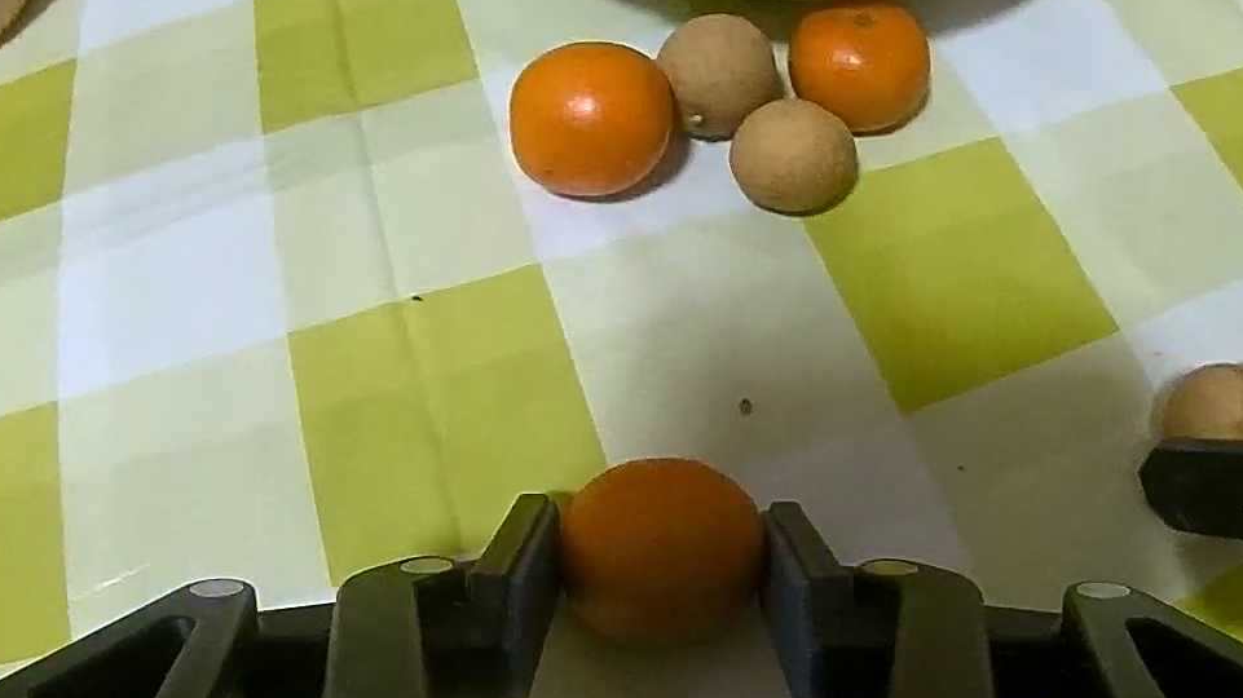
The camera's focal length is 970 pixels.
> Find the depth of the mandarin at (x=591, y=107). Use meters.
0.184 m.
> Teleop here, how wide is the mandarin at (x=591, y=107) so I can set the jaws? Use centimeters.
3.3 cm.
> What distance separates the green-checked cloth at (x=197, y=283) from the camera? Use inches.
7.5 in.
